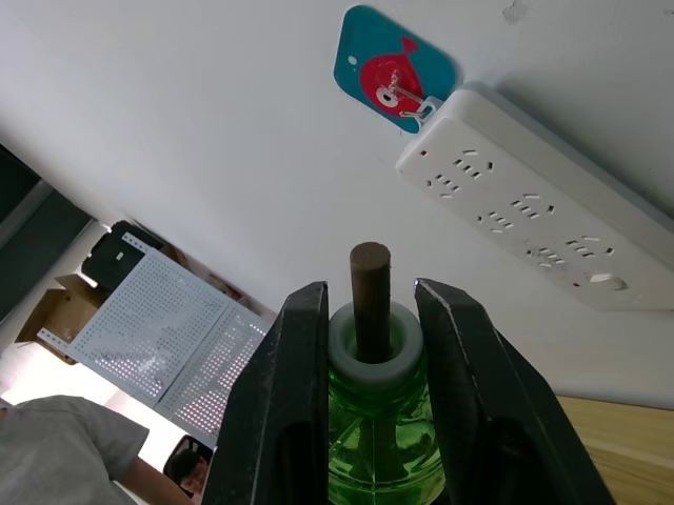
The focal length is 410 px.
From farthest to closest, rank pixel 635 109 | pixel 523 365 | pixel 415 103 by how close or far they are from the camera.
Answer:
pixel 415 103, pixel 635 109, pixel 523 365

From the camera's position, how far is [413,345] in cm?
8.3

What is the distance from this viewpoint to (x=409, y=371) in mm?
82

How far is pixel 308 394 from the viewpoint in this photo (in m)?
0.063

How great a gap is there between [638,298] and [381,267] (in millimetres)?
230

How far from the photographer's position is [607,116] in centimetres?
18.2

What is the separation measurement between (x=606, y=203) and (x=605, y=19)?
82 mm

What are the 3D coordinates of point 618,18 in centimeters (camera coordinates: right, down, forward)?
(9.9, -8.2, 14.3)

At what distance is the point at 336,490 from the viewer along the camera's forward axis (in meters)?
0.090

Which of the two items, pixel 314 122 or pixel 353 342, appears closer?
pixel 353 342

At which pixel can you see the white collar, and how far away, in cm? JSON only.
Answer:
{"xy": [344, 357], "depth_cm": 8.1}

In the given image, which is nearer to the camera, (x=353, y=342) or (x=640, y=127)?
(x=353, y=342)

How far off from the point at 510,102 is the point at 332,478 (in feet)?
0.562

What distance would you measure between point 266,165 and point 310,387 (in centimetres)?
36.5

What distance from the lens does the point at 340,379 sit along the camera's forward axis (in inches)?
3.22

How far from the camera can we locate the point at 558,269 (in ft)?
0.815

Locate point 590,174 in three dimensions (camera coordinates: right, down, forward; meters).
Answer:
(0.117, -0.035, 0.187)

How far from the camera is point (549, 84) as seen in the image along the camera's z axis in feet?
0.597
